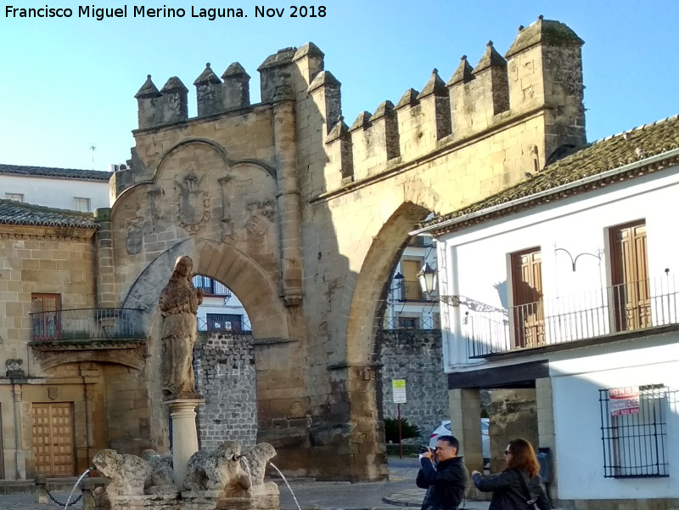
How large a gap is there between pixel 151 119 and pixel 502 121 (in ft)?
27.8

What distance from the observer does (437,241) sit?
67.1 ft

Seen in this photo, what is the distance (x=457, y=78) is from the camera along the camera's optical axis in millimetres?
21875

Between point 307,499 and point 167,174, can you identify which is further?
point 167,174

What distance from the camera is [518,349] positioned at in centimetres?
1811

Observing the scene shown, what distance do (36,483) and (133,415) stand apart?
5.65 meters

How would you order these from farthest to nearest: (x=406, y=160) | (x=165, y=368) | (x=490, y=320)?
(x=406, y=160) → (x=490, y=320) → (x=165, y=368)

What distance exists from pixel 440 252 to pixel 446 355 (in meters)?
1.43

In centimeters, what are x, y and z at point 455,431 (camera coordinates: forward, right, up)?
(1975, 157, -238)

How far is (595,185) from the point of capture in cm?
1741

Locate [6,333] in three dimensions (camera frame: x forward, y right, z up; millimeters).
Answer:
(26016, -5933, -1398)

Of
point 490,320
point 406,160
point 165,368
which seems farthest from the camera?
point 406,160

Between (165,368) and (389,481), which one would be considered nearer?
(165,368)

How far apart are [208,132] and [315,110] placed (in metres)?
2.32

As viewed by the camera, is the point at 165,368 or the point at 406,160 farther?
the point at 406,160

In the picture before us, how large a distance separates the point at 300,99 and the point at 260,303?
144 inches

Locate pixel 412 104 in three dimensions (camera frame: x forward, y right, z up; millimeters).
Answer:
(23016, 1157, 2360)

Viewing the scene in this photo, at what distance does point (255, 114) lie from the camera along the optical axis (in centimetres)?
2600

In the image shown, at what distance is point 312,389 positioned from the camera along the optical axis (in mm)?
25047

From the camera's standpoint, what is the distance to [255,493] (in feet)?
51.0

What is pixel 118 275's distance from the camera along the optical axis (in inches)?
1059

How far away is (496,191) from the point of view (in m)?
20.9

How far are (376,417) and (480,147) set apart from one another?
559cm
